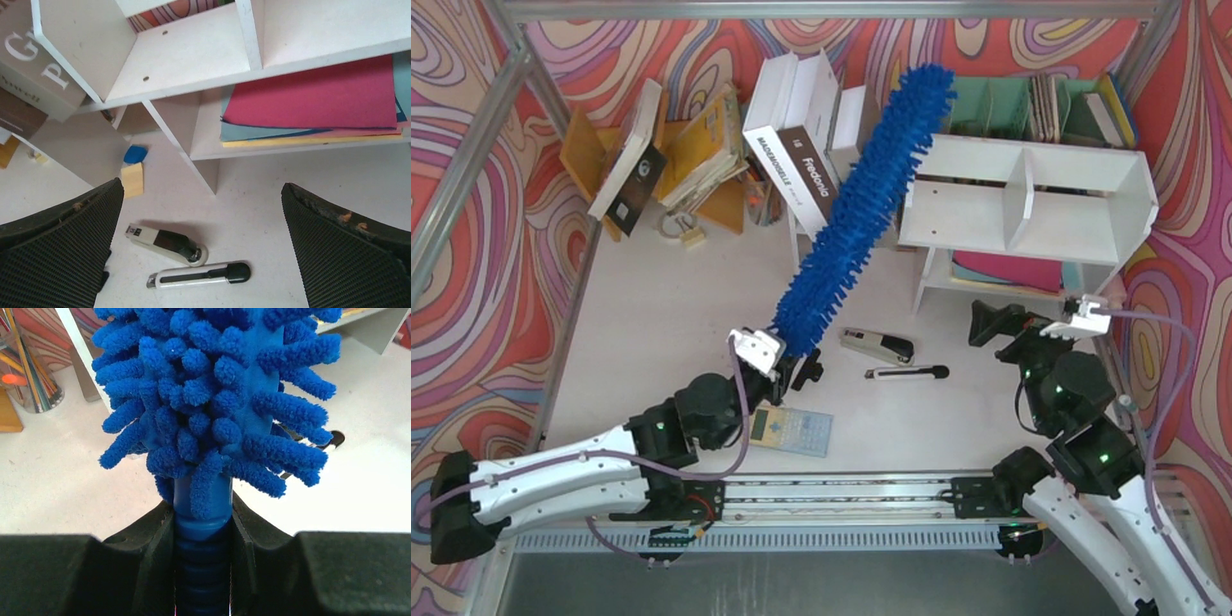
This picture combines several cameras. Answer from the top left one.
1. If you measured straight from the small yellow block at pixel <131, 180> to the small blue block at pixel <135, 154> with a ruler, what would you get? Roughly is fine.
Around 0.06 metres, point to point.
2. Checking: how far is the small yellow block at pixel <131, 180> from my camera right now? Roughly is fine.
It's about 0.55 metres away.
3. What is the depth value of the small blue block at pixel <135, 154>? Roughly is fine.
It's about 0.58 metres away.
4. What width must the gripper clear to close on the small blue block at pixel <135, 154>? Roughly is fine.
Probably around 0.05 metres.
